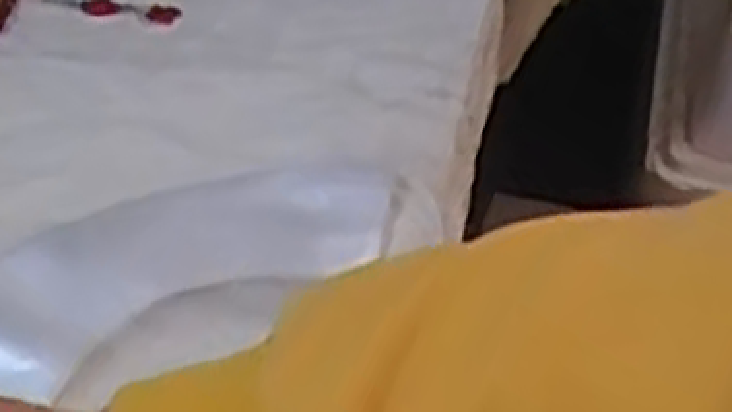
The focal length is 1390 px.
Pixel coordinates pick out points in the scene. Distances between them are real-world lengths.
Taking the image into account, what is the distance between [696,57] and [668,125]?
5.0 cm

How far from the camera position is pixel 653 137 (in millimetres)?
957

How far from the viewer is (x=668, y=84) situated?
0.941 metres

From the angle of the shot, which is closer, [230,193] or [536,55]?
[230,193]

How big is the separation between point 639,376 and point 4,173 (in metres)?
0.352

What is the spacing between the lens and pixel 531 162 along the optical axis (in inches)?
37.82

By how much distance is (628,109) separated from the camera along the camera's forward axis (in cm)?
94.9

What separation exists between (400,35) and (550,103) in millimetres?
293

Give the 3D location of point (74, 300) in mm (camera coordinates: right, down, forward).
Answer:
(-113, 36, 530)

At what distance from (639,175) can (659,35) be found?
94 mm

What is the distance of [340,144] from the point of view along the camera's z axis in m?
0.608

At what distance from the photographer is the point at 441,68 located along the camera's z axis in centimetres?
65.3

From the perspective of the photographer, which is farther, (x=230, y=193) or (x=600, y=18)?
(x=600, y=18)

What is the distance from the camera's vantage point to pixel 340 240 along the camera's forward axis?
0.562 metres

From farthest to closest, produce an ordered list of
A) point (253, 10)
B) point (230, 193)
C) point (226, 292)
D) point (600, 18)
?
1. point (600, 18)
2. point (253, 10)
3. point (230, 193)
4. point (226, 292)

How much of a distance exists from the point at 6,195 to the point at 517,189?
0.466 metres

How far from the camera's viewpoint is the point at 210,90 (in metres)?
0.638

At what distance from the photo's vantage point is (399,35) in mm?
676

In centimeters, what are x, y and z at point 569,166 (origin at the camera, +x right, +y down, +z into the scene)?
(13.6, -2.6, 95.5)

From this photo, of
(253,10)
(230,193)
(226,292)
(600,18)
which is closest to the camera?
(226,292)

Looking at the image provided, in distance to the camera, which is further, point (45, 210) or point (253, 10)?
point (253, 10)

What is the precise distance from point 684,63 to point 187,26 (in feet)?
1.276

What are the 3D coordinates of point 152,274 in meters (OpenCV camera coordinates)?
(-0.084, 0.027, 0.543)
